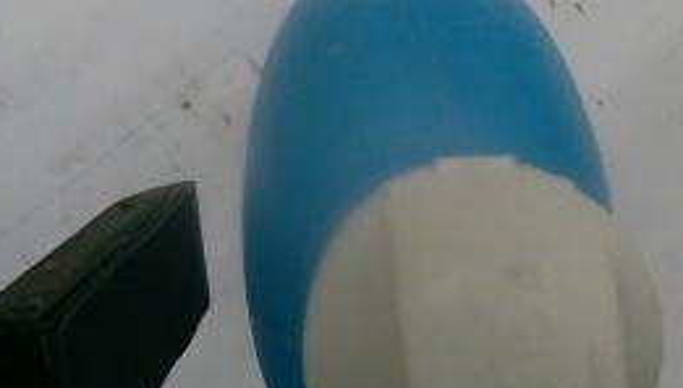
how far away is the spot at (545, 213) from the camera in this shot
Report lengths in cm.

4.6 centimetres

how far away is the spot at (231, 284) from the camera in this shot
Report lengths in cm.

23.9 centimetres

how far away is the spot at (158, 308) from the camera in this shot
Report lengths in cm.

8.7 centimetres

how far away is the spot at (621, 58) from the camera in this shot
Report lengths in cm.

23.1 centimetres

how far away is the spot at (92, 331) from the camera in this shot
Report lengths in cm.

7.1 centimetres

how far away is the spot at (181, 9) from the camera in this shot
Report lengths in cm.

23.1 centimetres

